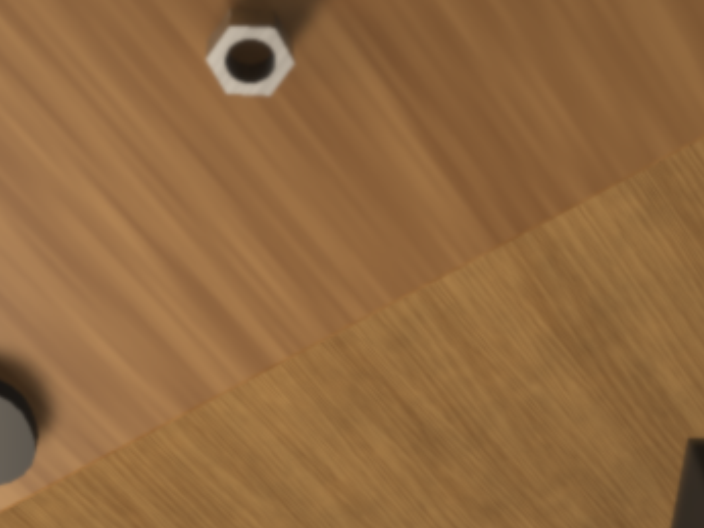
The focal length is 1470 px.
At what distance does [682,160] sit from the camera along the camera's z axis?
48.20 inches

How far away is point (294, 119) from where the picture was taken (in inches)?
7.61

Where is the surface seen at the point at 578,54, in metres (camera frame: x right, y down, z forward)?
(0.029, -0.027, 0.190)

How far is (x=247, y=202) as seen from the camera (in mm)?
201

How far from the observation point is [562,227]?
1259 mm

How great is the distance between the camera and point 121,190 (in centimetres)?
19.9

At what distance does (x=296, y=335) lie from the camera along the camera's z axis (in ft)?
0.708

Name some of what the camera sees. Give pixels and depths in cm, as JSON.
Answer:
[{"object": "nut", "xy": [249, 74], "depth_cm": 18.6}]

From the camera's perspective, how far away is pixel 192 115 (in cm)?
19.2

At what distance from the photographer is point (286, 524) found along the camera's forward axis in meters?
1.459
